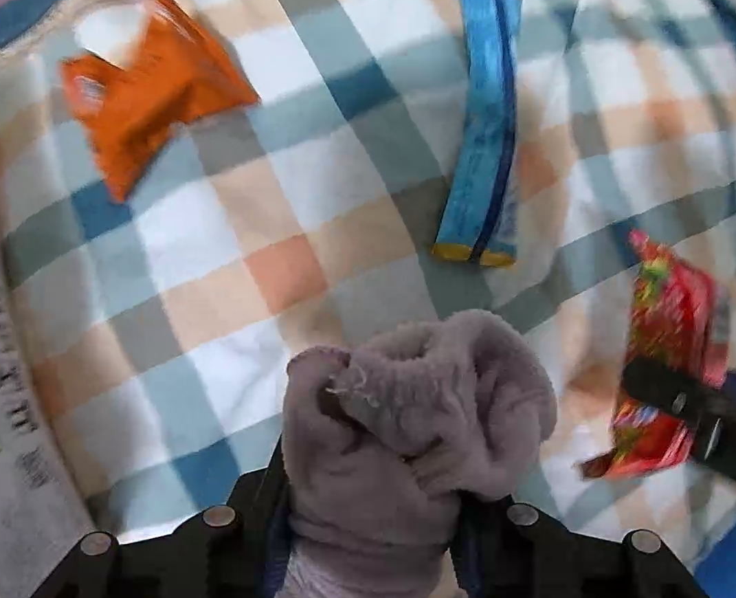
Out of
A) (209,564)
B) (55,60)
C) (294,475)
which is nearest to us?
(209,564)

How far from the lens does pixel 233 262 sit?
0.187m

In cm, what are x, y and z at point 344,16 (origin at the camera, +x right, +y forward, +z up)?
(-1.2, 19.2, 15.4)

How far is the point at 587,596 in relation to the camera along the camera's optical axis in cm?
5.8

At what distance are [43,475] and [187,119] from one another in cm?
19.1

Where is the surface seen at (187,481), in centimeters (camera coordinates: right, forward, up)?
(-8.8, 17.7, -8.7)

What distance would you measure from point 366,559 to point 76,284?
18.8 cm

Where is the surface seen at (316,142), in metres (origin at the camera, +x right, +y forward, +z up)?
(-0.025, 0.192, 0.075)

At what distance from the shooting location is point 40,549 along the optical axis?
0.397 ft

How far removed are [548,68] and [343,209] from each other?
143 millimetres

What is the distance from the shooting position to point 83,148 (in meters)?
0.177

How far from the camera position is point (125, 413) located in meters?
0.175

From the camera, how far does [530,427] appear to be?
0.080 metres

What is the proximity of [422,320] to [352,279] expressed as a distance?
0.038 meters

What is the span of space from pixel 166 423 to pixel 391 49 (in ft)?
0.715

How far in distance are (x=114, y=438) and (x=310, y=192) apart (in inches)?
6.08

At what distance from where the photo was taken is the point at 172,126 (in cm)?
17.4

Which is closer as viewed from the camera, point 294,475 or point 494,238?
point 294,475

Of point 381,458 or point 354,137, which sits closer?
point 381,458

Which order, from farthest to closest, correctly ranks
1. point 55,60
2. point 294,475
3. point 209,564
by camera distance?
point 55,60
point 294,475
point 209,564

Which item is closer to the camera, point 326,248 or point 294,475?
point 294,475

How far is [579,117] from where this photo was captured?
0.213m

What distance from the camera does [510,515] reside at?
0.074 metres
